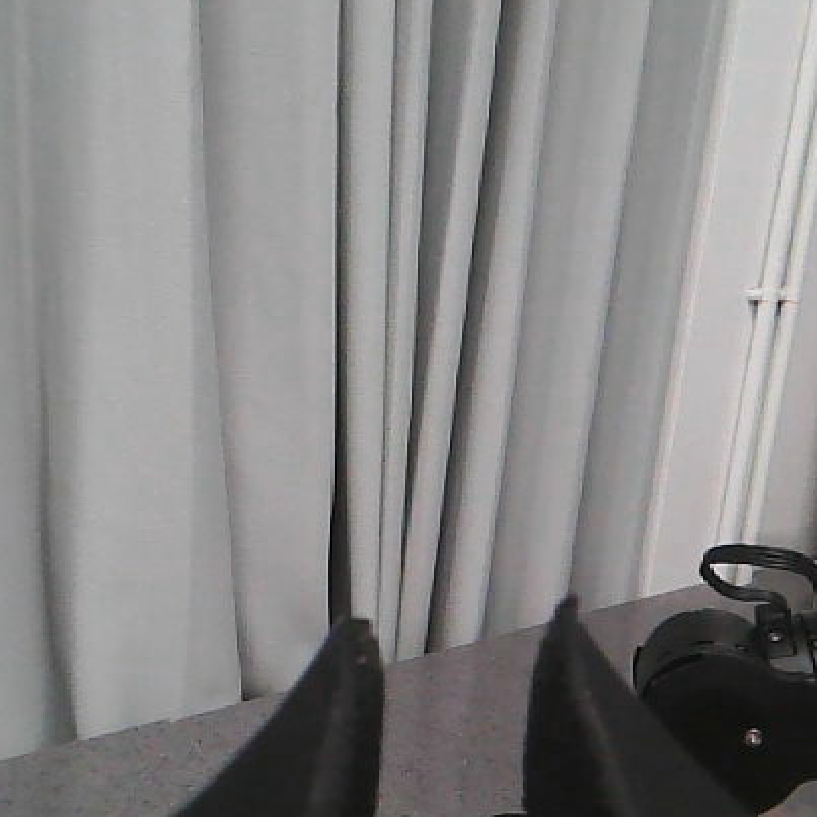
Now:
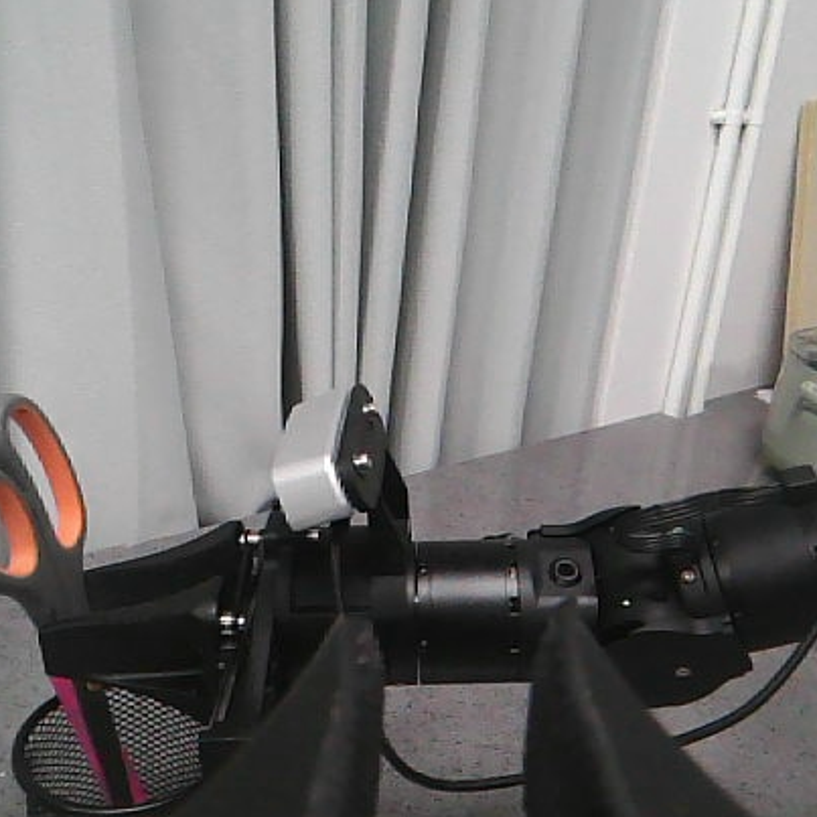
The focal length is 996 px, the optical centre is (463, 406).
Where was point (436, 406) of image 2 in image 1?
[481, 577]
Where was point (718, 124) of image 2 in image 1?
[755, 301]
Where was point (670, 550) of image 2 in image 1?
moved
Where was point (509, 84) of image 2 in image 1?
[552, 270]
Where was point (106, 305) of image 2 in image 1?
[166, 481]
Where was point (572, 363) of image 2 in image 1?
[616, 534]
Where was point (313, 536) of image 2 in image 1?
hidden
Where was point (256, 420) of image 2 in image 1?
[303, 593]
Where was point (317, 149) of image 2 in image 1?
[370, 332]
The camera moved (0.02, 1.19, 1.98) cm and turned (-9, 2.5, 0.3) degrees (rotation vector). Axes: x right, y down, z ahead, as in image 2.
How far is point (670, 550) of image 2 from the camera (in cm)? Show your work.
In image 1: it moved, so can't triangulate
Depth by eye: about 37.9 cm
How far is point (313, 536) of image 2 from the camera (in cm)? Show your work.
In image 1: hidden, so can't triangulate
Depth by eye: about 37.8 cm
